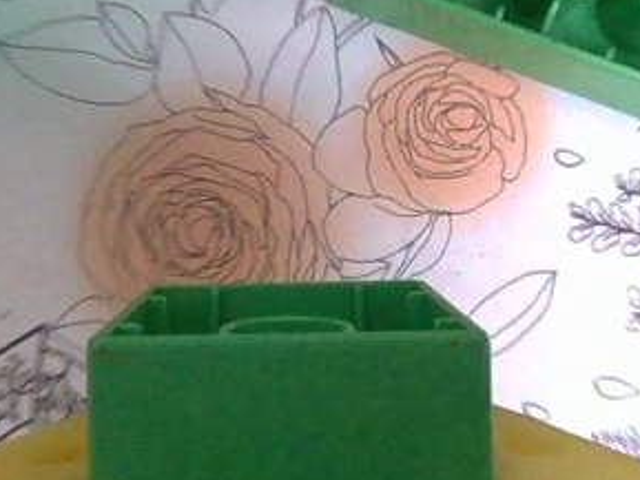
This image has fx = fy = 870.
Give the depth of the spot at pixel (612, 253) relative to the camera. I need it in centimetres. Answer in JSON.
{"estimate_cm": 14.1}
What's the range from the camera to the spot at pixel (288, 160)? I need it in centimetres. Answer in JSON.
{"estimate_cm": 13.8}
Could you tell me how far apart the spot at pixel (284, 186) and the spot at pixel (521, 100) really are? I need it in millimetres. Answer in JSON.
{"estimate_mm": 41}
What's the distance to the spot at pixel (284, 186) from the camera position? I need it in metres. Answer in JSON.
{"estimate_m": 0.138}
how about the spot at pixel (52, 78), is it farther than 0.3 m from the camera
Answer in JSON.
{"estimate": false}
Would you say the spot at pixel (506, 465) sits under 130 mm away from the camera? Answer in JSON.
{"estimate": true}
